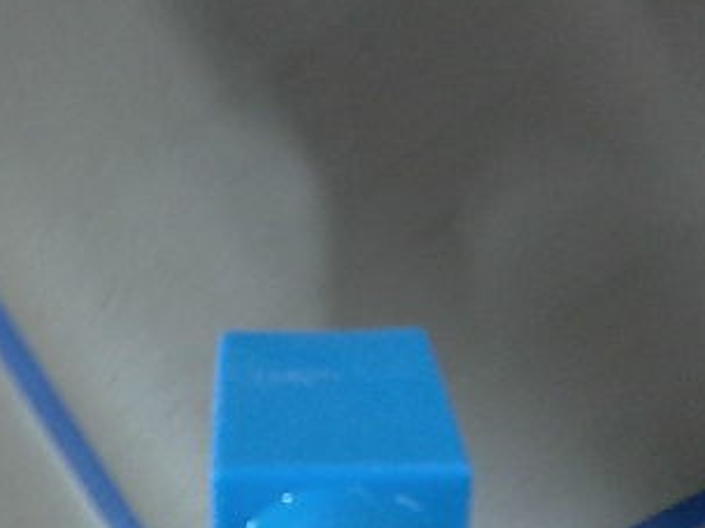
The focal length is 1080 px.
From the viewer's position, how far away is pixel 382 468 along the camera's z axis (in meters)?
0.133

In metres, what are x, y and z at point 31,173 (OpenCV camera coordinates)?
(-0.095, -0.027, 0.314)

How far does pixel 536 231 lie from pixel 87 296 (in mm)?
133

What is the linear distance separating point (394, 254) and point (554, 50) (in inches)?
2.85

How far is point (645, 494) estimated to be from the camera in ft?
1.083

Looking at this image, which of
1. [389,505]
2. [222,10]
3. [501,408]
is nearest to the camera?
[389,505]

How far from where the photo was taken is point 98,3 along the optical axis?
30.2 cm

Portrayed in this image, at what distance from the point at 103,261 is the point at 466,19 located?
127 mm

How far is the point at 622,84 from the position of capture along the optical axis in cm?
30.4

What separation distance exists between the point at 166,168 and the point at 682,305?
153 millimetres

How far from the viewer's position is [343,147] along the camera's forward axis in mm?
309

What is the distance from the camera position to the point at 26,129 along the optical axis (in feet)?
1.019

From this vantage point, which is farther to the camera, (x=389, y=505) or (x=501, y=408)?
(x=501, y=408)

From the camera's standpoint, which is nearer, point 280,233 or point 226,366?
point 226,366

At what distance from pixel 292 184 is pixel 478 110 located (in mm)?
57

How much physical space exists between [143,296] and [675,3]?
0.172 m

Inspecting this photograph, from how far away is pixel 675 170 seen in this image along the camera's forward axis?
12.17 inches

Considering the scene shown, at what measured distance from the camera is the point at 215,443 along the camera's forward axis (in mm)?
137

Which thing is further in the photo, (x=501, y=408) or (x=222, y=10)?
(x=501, y=408)

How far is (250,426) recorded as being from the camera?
139 mm

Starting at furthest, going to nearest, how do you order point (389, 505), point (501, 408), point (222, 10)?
point (501, 408), point (222, 10), point (389, 505)

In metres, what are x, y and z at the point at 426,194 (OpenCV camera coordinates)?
(0.021, -0.020, 0.309)

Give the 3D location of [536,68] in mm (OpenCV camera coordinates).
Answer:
(51, -54, 303)
